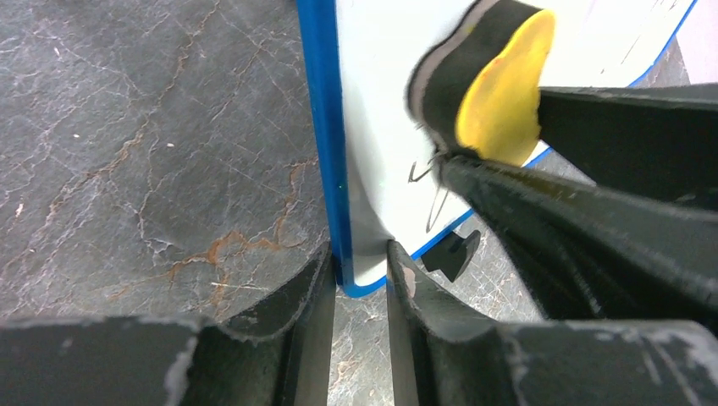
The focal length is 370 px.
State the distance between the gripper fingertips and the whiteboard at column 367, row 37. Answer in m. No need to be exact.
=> roughly 0.09 metres
